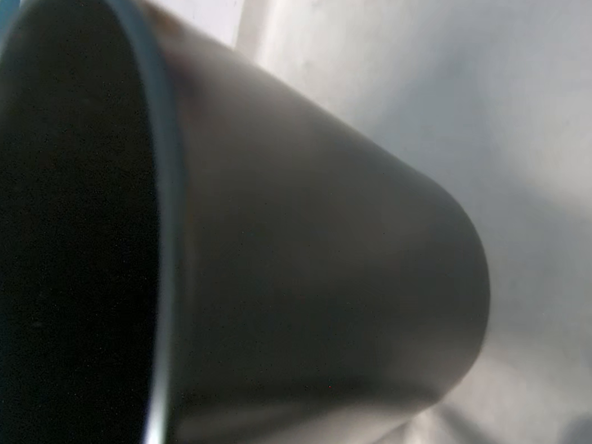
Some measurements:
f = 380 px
ok so the spot at pixel (361, 70) and the spot at pixel (477, 413), which one is further away from the camera in this shot The spot at pixel (361, 70)
Distance from the spot at pixel (468, 150) to the spot at pixel (522, 93) (millimetres)? Roughly is fine. 22 mm
Say the depth of the spot at pixel (517, 244). Measure in millimetres. Roughly is fine. 101 mm
does the camera sit more than 77 mm from the spot at pixel (491, 337) Yes
